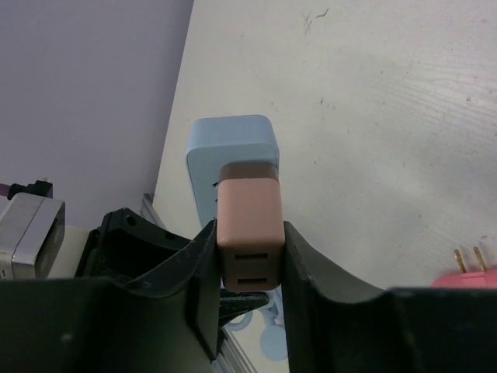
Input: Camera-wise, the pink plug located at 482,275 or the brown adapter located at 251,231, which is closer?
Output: the brown adapter
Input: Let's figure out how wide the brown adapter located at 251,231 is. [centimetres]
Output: 2.5 cm
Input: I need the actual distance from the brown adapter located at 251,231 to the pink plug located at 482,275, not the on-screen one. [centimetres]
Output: 18.0 cm
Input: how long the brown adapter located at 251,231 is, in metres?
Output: 0.055 m
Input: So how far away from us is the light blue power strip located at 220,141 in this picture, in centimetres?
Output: 13.3 cm
